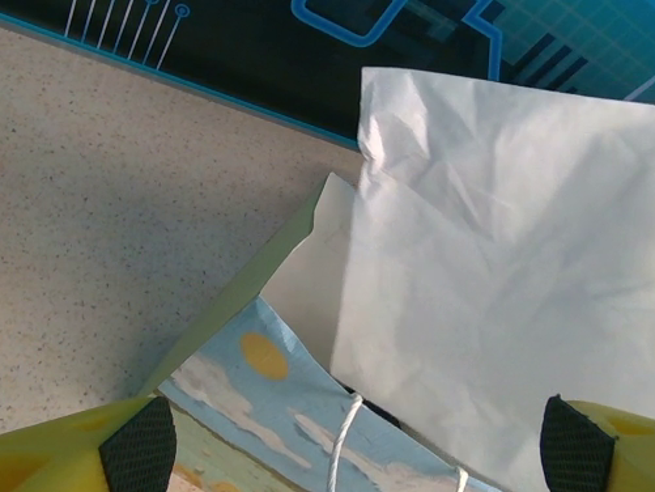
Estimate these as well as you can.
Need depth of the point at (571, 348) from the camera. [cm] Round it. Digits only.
22
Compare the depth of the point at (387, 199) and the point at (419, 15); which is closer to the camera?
point at (387, 199)
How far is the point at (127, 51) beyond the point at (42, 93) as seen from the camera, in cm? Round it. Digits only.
10
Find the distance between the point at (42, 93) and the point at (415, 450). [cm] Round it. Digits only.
54
